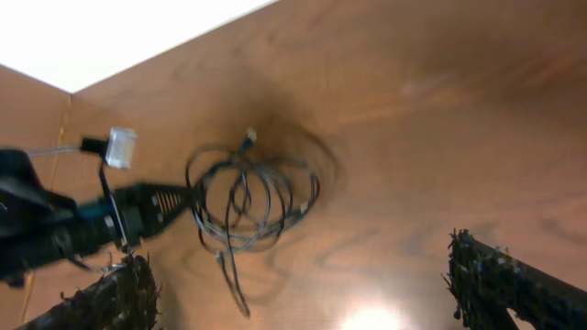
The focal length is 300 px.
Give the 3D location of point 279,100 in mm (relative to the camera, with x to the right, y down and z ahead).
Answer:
(-23, -128, 602)

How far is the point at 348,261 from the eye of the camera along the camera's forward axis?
467mm

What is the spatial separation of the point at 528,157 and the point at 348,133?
253mm

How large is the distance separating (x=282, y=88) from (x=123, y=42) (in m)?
0.528

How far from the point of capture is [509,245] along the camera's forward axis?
1.239ft

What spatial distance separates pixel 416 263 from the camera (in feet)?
1.384

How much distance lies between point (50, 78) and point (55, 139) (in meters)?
0.201

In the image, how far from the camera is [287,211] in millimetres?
536

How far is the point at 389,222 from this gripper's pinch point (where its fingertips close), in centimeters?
39.1

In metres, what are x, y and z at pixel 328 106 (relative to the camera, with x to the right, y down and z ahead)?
(0.070, -0.104, 0.547)

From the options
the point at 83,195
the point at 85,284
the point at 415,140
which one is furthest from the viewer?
the point at 83,195

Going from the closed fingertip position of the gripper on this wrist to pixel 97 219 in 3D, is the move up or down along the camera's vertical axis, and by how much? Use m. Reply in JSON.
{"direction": "down", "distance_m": 0.024}

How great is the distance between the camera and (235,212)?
23.05 inches

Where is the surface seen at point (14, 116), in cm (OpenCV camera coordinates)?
(-82.3, -13.9, 87.7)

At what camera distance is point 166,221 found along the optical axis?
35.6 centimetres

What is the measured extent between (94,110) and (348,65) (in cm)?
82.1

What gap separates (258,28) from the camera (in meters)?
0.679

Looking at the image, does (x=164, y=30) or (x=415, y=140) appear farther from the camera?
(x=164, y=30)

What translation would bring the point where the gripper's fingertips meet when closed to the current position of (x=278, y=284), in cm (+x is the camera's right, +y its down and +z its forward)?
(-2.1, 17.4, 41.7)

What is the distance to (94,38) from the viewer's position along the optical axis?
80.1 centimetres

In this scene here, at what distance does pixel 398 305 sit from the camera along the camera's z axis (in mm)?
420

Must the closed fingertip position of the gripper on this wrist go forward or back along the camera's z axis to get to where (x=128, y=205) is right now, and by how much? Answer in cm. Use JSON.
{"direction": "forward", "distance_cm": 22.6}

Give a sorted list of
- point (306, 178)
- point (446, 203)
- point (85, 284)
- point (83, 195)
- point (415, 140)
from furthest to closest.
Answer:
1. point (83, 195)
2. point (85, 284)
3. point (306, 178)
4. point (415, 140)
5. point (446, 203)

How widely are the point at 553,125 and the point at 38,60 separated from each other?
123.5 centimetres

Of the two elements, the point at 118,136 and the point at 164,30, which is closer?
the point at 118,136

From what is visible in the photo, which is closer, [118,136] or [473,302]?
[473,302]

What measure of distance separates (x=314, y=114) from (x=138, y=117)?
532 mm
